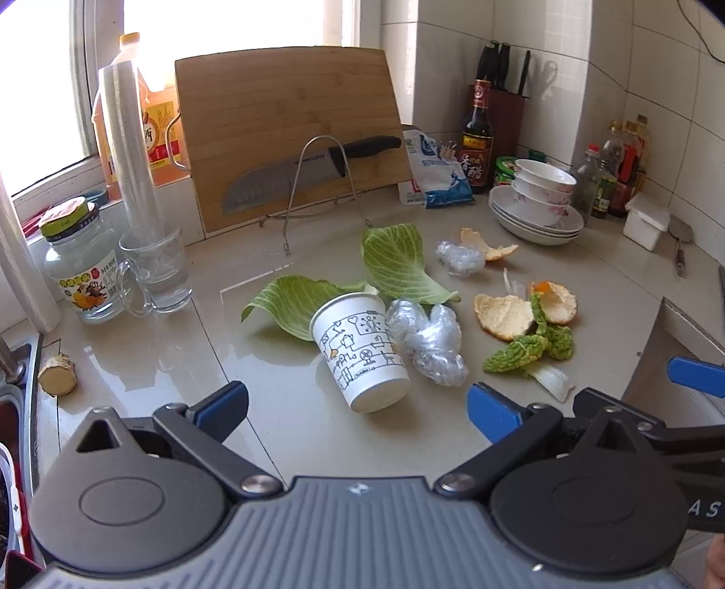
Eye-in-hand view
Distance from camera to point (204, 329): does it exceed 8 inches? (yes/no)
=> Yes.
How far apart are point (228, 268) and point (297, 410) in real space, point to point? Reply in plain English.
=> It comes to 9.5 inches.
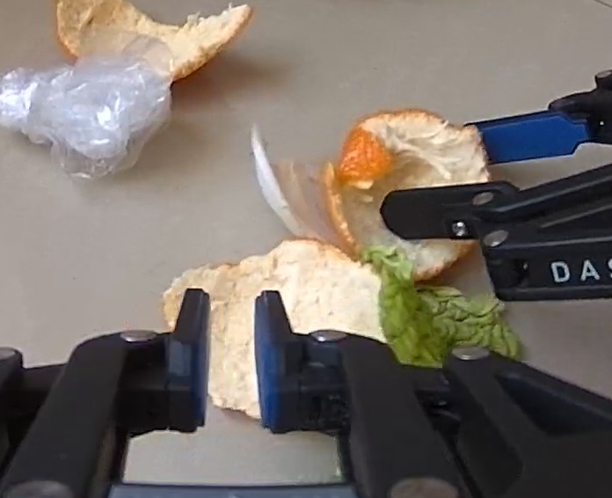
Distance from camera to point (208, 172): does it exceed 5 inches? (yes/no)
=> Yes.
How far apart are point (152, 100) and point (503, 69) in real space, point to point? Reply in plain English.
=> It comes to 7.5 inches.
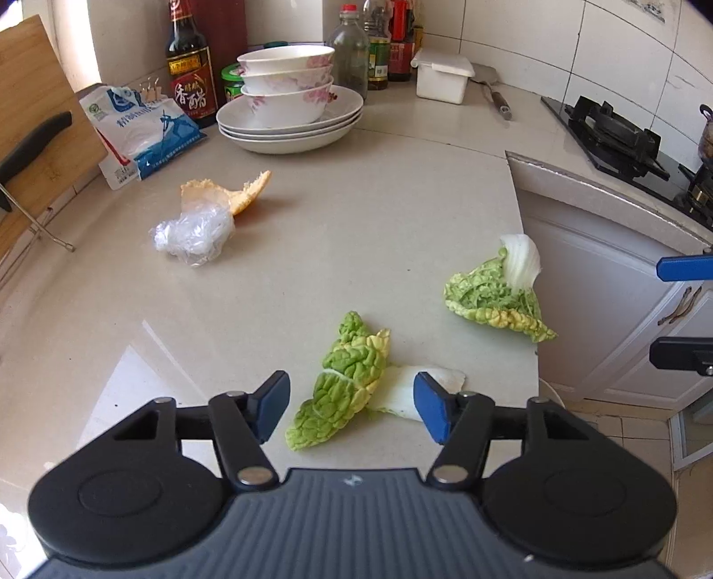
Distance from camera to point (104, 387): does it exceed 3 inches? (yes/no)
=> Yes.
How far apart are point (98, 182) and point (373, 274) in real space, point to point? Reply in plain English.
=> It comes to 16.2 inches.
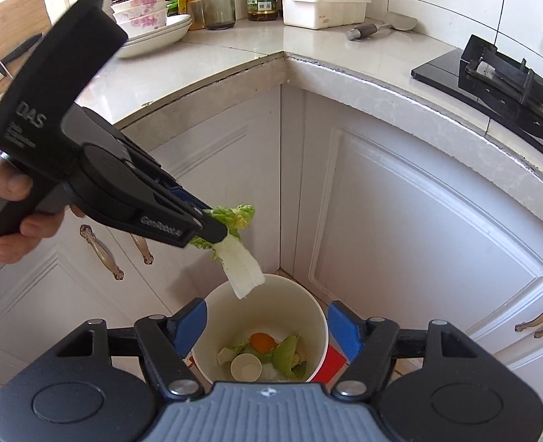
Distance from camera to point (453, 180): does it exceed 5 inches? (yes/no)
=> Yes.
How far apart are point (273, 295) and point (385, 82) in real space, point to point? Reply in plain English.
=> It comes to 17.7 inches.
